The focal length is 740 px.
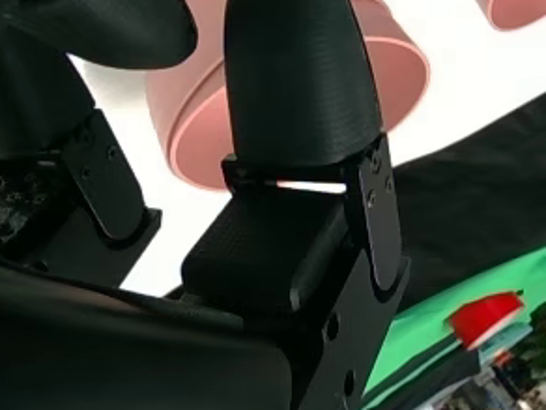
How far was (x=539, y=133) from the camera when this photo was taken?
3.192 ft

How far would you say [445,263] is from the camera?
0.890m

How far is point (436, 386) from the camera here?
1334mm

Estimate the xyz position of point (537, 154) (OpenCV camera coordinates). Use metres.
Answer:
(0.353, -0.067, 0.963)

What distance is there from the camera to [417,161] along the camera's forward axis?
94.4 cm

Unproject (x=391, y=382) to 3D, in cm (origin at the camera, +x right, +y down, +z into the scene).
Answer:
(17.0, 25.2, 105.1)

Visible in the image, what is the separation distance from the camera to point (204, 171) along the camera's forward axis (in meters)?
0.359

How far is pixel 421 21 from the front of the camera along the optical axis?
0.481 m

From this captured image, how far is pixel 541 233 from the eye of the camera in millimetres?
920

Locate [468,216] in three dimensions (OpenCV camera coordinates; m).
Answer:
(0.246, 0.014, 0.917)

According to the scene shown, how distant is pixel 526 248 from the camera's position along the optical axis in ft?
2.989

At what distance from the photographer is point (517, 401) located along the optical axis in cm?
469.7
